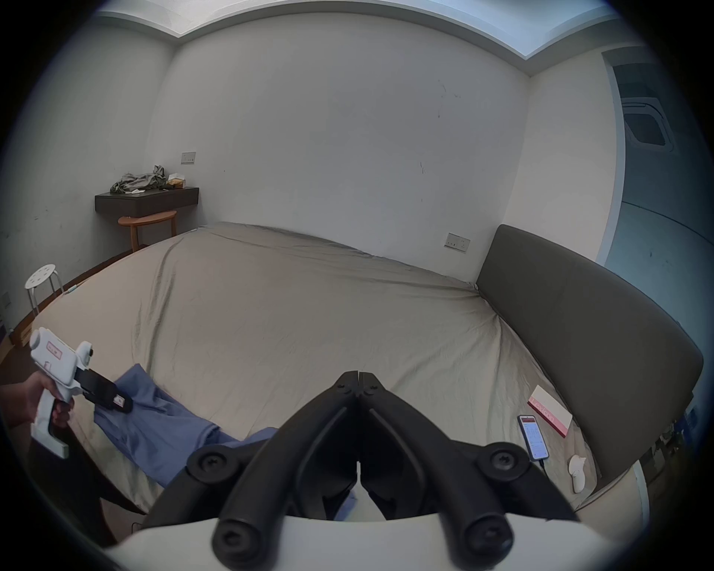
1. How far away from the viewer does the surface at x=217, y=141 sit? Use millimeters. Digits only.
1121
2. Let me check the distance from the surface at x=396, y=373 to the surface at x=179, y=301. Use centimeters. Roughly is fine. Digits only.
70
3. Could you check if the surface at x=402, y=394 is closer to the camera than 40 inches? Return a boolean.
True
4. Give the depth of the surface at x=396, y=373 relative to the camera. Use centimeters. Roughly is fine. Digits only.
53
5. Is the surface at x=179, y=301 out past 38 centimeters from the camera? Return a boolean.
True
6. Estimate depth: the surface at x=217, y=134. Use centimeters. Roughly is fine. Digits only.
110
